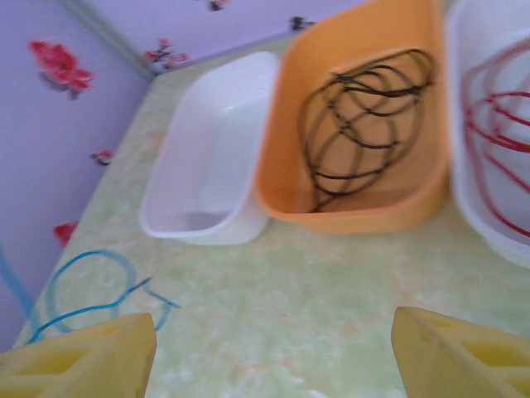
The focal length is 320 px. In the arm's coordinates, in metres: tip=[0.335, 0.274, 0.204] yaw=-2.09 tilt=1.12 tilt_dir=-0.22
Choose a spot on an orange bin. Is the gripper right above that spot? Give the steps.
Orange bin: pixel (376, 29)
Where the gripper would land: (413, 377)
Offset right in the picture ≈ 0.057 m, ignoring height (the point only appears left of the landing spot because of the viewpoint)
Offset up in the picture ≈ 0.324 m
Picture right, in the arm's axes = (cos(yaw), sin(yaw)) = (cos(-2.09), sin(-2.09)) = (-0.496, -0.868)
Picture up, in the arm's axes = (-sin(yaw), cos(yaw)) = (0.868, -0.496)
Move = offset right * picture right + offset up * picture up = 0.057 * (-0.496, -0.868) + 0.324 * (0.868, -0.496) = (0.253, -0.210) m
Target = tip + move = (0.335, 0.274) + (0.253, -0.210) = (0.588, 0.064) m
Distance to move = sqrt(0.253^2 + (-0.210)^2) = 0.329 m
Lined up (within 0.02 m)? 0.329 >= 0.02, so no
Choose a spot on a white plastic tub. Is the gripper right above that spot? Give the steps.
White plastic tub: pixel (199, 202)
Where the gripper would land: (413, 377)
Offset right in the picture ≈ -0.215 m
Offset up in the picture ≈ 0.218 m
Picture right, in the arm's axes = (cos(yaw), sin(yaw)) = (cos(-2.09), sin(-2.09)) = (-0.496, -0.868)
Picture up, in the arm's axes = (-sin(yaw), cos(yaw)) = (0.868, -0.496)
Move = offset right * picture right + offset up * picture up = -0.215 * (-0.496, -0.868) + 0.218 * (0.868, -0.496) = (0.296, 0.078) m
Target = tip + move = (0.335, 0.274) + (0.296, 0.078) = (0.631, 0.352) m
Distance to move = sqrt(0.296^2 + 0.078^2) = 0.306 m
Lined up (within 0.02 m)? 0.306 >= 0.02, so no
